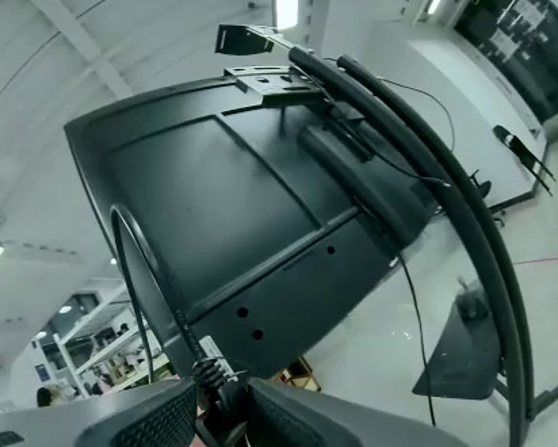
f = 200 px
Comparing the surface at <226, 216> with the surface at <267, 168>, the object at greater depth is the surface at <267, 168>.
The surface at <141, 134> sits 13 in from the camera.
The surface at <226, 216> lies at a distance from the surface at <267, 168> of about 5 in.
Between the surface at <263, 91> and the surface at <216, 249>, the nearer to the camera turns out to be the surface at <216, 249>.
